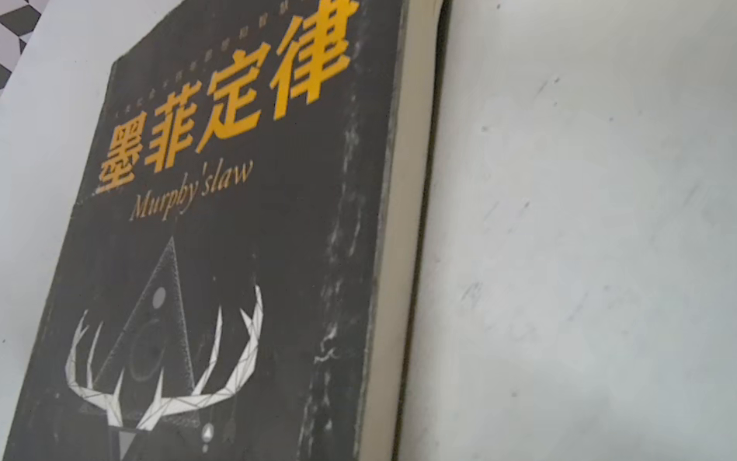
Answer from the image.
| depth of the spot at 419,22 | 14 centimetres |
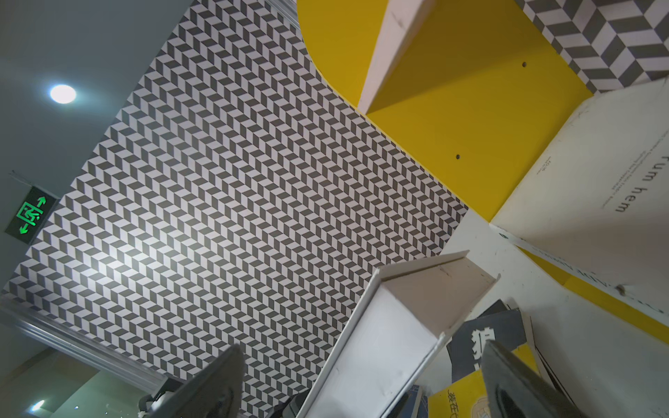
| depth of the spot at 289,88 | 63 centimetres |
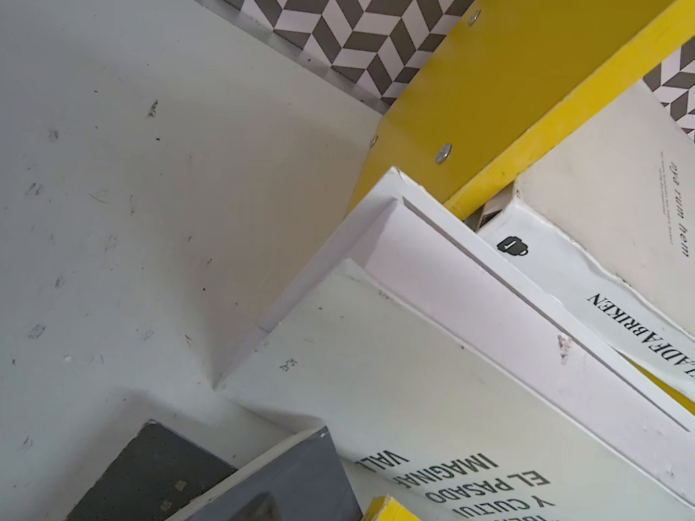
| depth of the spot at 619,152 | 23 centimetres |
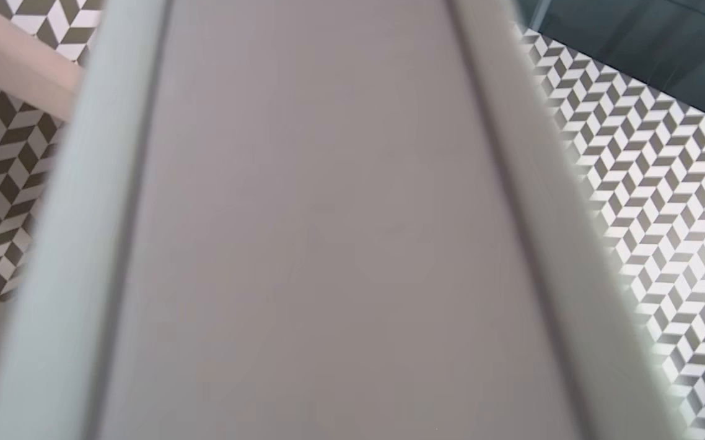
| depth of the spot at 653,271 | 78 centimetres |
